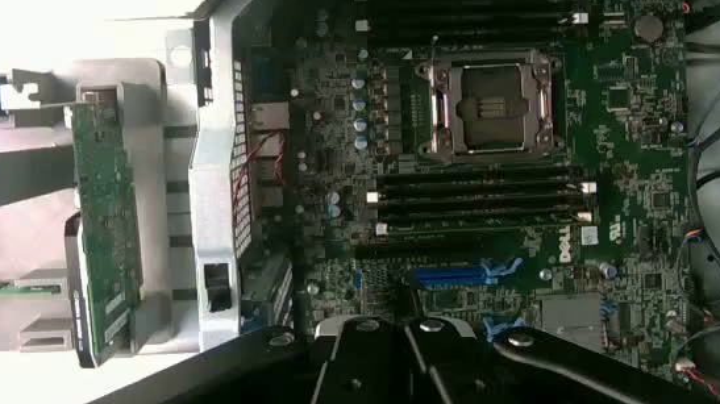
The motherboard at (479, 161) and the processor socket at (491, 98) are 45 millimeters apart.
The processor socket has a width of 83 millimeters.
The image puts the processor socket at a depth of 359 millimeters.
